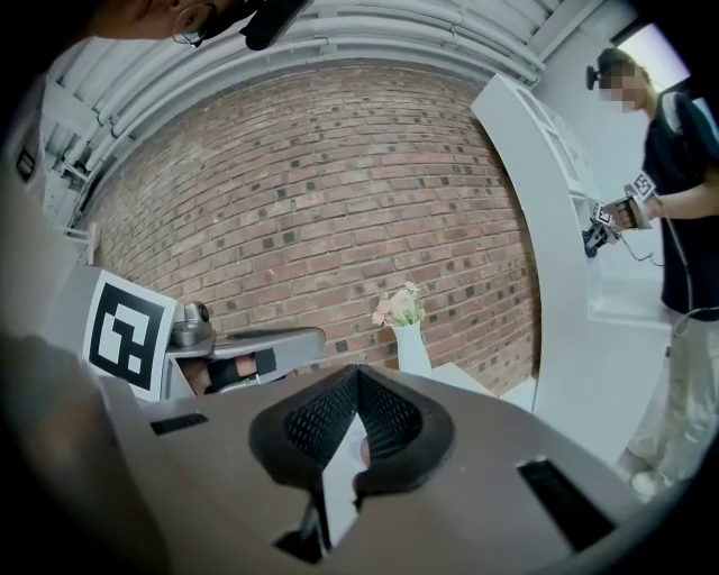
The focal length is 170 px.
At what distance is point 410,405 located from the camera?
2.48 inches

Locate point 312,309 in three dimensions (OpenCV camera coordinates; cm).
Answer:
(-16.4, 8.0, 55.8)

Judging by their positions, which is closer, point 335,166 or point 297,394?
point 297,394

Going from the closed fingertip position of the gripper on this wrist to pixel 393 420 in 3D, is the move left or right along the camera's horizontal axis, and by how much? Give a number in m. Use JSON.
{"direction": "right", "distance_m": 0.023}

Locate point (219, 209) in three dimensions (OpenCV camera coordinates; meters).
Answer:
(-0.559, -0.302, 0.519)

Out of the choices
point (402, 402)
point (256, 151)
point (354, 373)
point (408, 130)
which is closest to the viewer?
point (402, 402)

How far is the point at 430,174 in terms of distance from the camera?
1.957 ft

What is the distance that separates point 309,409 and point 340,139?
2.699 feet

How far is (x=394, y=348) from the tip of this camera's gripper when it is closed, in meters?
0.52

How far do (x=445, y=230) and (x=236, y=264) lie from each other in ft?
2.60

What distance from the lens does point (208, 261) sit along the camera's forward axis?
1.699ft

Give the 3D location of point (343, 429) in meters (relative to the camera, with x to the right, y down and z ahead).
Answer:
(-0.011, 0.089, 0.086)

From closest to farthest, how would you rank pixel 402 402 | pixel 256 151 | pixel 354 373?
pixel 402 402 < pixel 354 373 < pixel 256 151

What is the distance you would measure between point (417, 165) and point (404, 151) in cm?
8.5

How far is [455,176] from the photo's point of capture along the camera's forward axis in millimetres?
607

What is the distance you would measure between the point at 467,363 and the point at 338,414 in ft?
2.46

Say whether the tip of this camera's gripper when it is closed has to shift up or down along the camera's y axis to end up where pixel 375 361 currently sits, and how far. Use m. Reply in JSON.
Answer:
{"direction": "down", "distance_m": 0.217}

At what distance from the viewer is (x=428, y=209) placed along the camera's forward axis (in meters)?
0.59

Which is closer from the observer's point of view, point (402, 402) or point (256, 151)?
point (402, 402)

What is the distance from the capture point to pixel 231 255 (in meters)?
0.53

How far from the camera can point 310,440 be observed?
0.202 ft

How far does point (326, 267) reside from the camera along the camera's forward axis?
22.06 inches

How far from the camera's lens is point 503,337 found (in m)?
0.63

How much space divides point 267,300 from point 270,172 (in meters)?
0.49

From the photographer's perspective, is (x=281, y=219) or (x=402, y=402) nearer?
(x=402, y=402)

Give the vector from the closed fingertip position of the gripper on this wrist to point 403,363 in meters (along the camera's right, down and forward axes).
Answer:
(0.124, 0.159, 0.326)

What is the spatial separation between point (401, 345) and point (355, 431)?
25.2 cm
